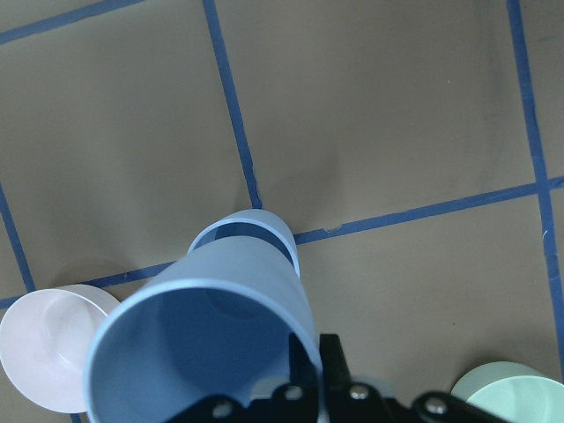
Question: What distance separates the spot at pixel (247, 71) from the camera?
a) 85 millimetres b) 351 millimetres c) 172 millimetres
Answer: b

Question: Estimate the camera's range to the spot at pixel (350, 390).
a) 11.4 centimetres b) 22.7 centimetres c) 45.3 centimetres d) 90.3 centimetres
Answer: a

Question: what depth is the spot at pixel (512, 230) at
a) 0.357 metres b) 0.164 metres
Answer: a

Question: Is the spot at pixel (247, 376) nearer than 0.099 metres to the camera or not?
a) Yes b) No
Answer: b

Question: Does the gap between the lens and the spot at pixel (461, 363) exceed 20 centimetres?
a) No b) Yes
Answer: b

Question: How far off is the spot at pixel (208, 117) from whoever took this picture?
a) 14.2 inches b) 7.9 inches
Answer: a

